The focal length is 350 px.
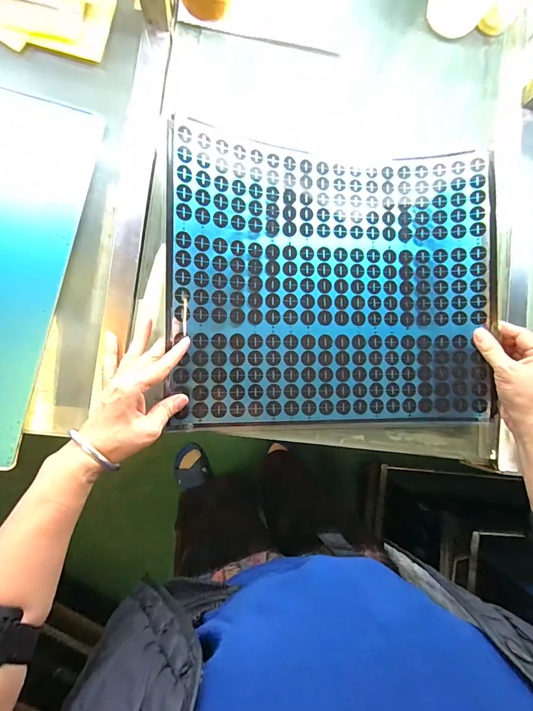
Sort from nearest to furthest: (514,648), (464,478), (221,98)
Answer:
1. (514,648)
2. (221,98)
3. (464,478)

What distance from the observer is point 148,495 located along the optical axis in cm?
114.6

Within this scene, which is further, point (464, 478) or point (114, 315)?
point (464, 478)

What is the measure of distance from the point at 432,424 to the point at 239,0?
0.573 metres

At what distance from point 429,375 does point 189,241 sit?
1.090ft

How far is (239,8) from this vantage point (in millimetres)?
428

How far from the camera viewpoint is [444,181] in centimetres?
44.5

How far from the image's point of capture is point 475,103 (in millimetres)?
489

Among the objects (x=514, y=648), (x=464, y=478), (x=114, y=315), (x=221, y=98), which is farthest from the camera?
(x=464, y=478)

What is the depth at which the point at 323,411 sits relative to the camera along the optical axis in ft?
1.380

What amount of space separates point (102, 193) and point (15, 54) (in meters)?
0.181

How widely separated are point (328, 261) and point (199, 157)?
187 millimetres

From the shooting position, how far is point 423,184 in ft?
1.474

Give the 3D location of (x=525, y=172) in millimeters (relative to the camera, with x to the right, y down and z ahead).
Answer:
(360, -254, 484)

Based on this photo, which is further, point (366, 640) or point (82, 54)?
point (82, 54)

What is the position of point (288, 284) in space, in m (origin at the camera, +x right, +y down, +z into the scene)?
(0.027, -0.086, 0.423)

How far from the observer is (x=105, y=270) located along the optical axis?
397mm

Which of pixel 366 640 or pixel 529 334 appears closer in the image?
pixel 366 640

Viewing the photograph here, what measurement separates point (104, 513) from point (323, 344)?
1.083 metres

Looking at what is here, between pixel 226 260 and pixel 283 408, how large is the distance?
185mm

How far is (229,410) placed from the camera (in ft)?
1.328

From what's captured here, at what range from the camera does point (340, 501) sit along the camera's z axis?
42.53 inches

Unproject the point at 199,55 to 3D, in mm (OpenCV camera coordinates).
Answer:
(-82, -371, 431)
